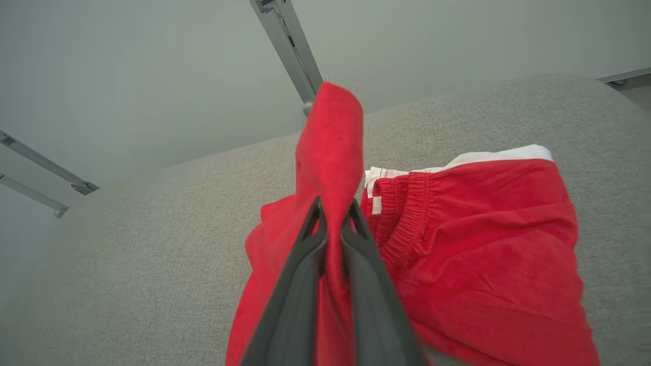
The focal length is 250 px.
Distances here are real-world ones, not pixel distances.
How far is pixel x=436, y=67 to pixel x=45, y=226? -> 47.3 in
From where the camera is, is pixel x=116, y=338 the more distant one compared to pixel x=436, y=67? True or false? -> False.
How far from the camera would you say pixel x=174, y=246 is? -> It's about 12.8 in away.
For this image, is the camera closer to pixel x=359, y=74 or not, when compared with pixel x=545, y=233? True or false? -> False.
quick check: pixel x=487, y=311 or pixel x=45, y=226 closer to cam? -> I'd say pixel x=487, y=311.
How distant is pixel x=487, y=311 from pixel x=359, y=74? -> Best guess: 21.2 in.
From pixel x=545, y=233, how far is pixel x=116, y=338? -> 17.1 in
